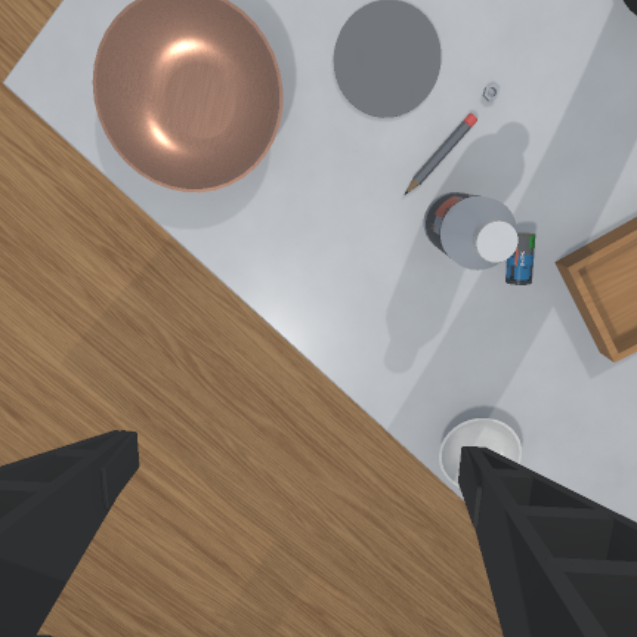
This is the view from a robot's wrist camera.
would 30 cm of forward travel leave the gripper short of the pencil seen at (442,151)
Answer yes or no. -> yes
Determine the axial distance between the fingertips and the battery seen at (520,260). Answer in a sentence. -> The approach-axis offset between the TCP and the battery seen at (520,260) is 40.7 cm.
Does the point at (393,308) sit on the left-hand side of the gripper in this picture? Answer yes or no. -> no
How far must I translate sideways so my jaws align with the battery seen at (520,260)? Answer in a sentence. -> To be in line with the battery seen at (520,260), the fingertips should slide 17.8 cm right.
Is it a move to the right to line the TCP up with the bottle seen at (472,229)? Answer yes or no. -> yes
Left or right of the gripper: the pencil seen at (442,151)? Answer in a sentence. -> The side of the gripper that the pencil seen at (442,151) is on is the right.
